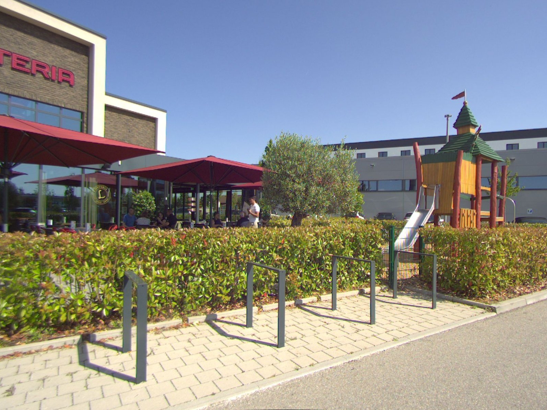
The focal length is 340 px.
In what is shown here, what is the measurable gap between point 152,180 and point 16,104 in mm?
6219

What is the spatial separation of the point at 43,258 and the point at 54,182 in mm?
16317

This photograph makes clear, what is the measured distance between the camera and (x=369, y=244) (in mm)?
6510

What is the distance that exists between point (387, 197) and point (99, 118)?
26.2 metres

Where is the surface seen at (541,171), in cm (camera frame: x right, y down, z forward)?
(2277, -278, 2761)

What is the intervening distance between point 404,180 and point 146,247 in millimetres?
32189

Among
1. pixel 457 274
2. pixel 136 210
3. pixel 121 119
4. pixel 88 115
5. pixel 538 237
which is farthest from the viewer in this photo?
pixel 121 119

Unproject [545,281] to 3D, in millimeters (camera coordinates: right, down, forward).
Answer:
(5433, 1460, 6468)

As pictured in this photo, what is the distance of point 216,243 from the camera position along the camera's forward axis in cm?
461

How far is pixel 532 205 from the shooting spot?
90.8 ft

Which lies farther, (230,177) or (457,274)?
(230,177)

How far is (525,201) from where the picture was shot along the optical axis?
28051mm

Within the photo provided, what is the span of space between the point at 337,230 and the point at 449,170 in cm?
634

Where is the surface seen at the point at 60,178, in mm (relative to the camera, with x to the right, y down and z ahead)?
(-10572, -1252, 17238)

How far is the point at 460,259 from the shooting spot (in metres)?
5.55

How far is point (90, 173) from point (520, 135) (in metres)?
61.2

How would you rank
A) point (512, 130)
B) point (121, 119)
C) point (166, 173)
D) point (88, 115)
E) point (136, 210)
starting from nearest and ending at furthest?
point (166, 173), point (136, 210), point (88, 115), point (121, 119), point (512, 130)

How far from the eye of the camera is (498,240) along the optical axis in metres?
5.65

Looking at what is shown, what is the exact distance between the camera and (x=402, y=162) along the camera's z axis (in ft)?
108

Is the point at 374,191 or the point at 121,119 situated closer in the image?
the point at 121,119

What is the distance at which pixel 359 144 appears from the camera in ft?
211

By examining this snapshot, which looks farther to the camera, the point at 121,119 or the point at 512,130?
the point at 512,130

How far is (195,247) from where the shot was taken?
15.0 feet
